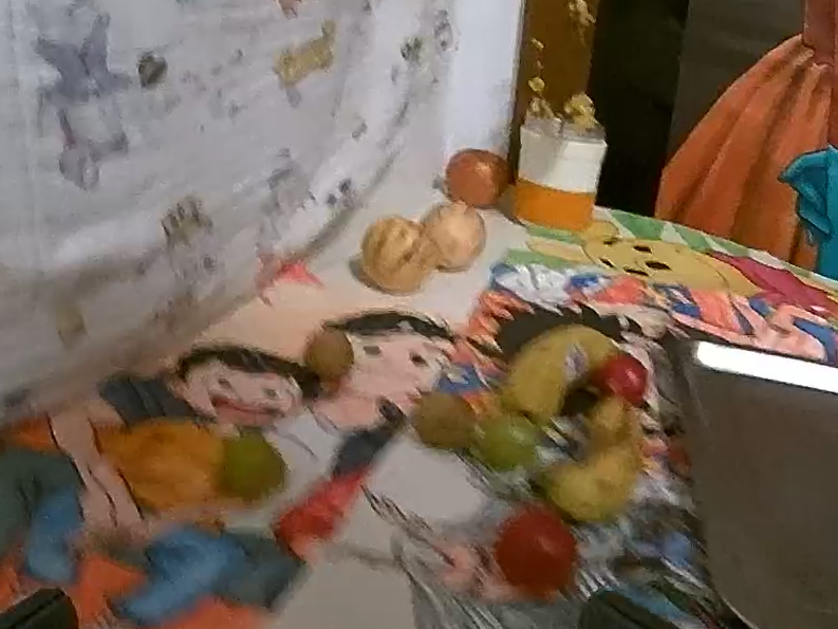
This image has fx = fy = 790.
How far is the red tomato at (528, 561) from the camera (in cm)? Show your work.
Actual span ≈ 3.0 cm
Edges: (508, 582), (565, 524)
Span in the image = √((565 − 508)² + (582 − 524)²) = 81 px
Depth = focal length × actual span / span in the image = 790 × 3.0 / 81 = 29.3 cm
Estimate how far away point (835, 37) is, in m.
0.75
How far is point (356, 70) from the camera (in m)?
0.52
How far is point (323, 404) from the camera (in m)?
0.39
